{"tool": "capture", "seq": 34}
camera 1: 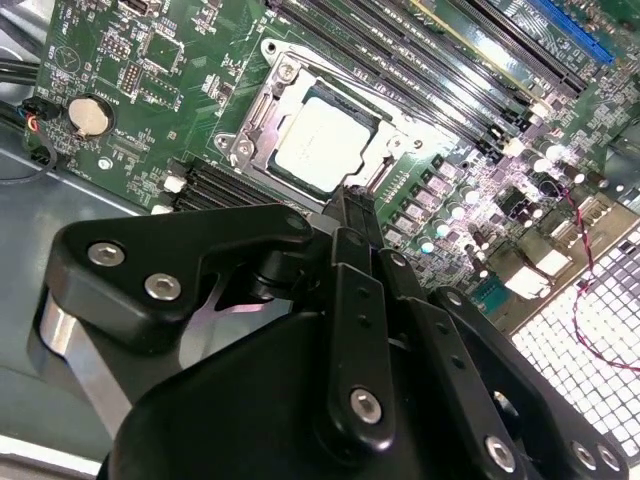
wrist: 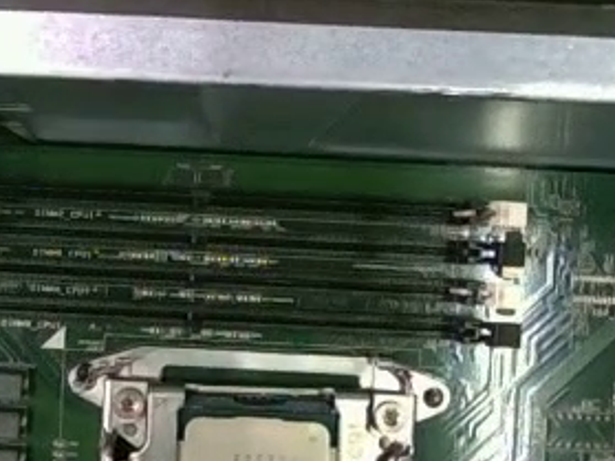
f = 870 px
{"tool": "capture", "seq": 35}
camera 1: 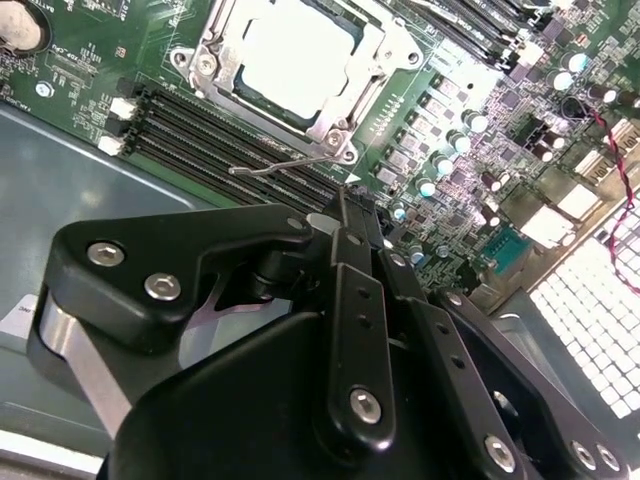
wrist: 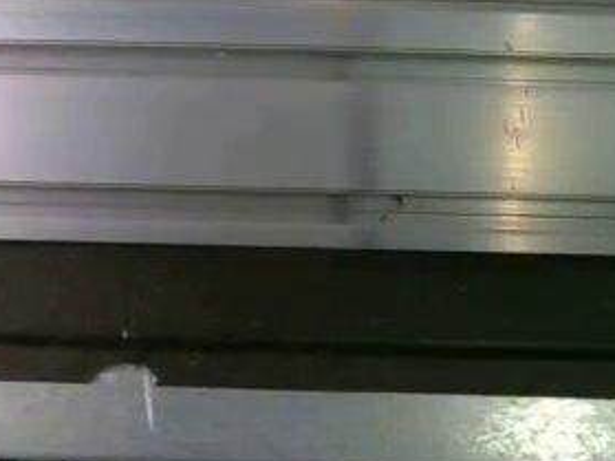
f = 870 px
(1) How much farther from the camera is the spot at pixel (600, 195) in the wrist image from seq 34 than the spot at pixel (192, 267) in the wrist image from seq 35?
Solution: 179 mm
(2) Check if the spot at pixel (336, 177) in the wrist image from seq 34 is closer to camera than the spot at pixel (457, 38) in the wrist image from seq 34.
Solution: no
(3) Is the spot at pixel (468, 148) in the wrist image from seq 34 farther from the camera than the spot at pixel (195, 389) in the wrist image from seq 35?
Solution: yes
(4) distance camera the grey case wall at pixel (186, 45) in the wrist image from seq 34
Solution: about 87 mm
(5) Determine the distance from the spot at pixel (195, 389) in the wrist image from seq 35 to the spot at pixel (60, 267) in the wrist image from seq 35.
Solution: about 15 mm
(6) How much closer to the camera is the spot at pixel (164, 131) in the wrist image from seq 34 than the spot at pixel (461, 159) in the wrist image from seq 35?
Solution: 33 mm
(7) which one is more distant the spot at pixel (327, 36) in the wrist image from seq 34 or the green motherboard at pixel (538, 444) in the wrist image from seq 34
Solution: the green motherboard at pixel (538, 444) in the wrist image from seq 34
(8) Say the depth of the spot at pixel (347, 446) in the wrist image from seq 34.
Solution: about 232 mm
